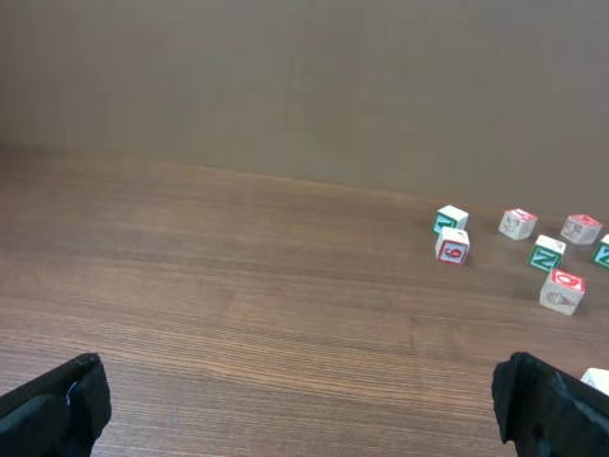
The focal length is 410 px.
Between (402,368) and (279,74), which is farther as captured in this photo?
(279,74)

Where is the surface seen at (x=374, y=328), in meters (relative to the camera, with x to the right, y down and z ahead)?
(0.062, 0.087, 0.360)

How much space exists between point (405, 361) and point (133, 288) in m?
0.245

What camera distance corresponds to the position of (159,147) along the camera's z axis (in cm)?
62.6

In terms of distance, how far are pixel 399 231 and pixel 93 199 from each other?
1.248ft

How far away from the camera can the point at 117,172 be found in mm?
584

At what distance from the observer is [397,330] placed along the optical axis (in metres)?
0.359

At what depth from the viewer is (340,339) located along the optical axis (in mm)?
344

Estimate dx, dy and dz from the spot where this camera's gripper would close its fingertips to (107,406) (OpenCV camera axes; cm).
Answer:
(-4.7, 0.9, 0.3)

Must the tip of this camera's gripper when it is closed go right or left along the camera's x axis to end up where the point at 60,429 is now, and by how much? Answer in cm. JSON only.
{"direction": "left", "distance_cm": 4.8}

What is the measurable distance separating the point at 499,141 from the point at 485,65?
10.8 cm

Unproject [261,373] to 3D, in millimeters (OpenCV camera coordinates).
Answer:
(-31, 107, 304)

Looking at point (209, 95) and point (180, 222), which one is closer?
point (180, 222)

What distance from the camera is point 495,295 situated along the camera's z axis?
41.9 centimetres

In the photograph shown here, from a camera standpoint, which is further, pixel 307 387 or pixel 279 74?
pixel 279 74

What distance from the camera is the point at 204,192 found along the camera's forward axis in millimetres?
556

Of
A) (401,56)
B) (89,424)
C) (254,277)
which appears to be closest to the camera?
(89,424)

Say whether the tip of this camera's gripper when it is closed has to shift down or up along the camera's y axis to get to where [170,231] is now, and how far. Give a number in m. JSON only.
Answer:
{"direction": "up", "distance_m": 0.030}

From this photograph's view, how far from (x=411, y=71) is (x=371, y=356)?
384 millimetres

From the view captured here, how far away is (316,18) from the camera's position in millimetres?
520

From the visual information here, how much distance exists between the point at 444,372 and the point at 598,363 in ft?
0.472

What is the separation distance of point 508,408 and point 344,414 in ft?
0.681

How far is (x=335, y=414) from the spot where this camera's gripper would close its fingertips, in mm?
208

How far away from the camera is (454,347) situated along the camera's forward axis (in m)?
0.348

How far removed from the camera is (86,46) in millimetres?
565

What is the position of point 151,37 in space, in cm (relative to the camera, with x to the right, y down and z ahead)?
(-20.5, -25.6, 55.1)

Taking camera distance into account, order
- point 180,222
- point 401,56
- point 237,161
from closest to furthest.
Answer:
point 180,222 → point 401,56 → point 237,161
